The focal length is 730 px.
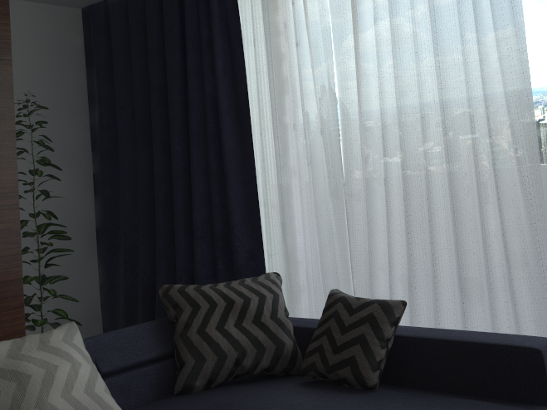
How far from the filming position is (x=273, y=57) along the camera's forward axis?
4245 millimetres

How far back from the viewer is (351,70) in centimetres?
394

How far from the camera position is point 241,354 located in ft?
10.7

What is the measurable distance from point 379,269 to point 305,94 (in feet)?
3.45

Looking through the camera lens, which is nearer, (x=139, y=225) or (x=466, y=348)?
(x=466, y=348)

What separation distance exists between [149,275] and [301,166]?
149cm

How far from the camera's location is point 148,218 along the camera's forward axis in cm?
503

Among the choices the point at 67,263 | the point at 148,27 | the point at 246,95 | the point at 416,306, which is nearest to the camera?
the point at 416,306

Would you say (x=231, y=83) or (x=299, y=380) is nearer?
(x=299, y=380)

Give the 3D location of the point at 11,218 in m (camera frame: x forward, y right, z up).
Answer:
(3.83, -1.34, -0.06)

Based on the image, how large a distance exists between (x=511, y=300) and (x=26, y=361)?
209cm

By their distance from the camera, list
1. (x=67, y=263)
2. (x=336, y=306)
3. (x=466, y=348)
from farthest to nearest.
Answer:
(x=67, y=263) → (x=336, y=306) → (x=466, y=348)

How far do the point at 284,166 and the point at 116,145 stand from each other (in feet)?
5.11

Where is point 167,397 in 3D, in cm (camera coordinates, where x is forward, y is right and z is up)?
(323, -44, -80)

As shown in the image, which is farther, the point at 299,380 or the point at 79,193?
the point at 79,193

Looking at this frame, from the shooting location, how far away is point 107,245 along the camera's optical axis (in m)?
5.35

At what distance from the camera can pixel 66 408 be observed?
2.63 meters

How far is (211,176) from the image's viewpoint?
4582 millimetres

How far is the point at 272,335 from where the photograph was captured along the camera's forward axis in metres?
3.32

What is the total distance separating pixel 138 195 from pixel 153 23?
3.87 feet

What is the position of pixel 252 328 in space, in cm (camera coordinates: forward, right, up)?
(331, -9, -54)

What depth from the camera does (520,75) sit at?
3289 mm

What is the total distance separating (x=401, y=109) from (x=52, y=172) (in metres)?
2.66
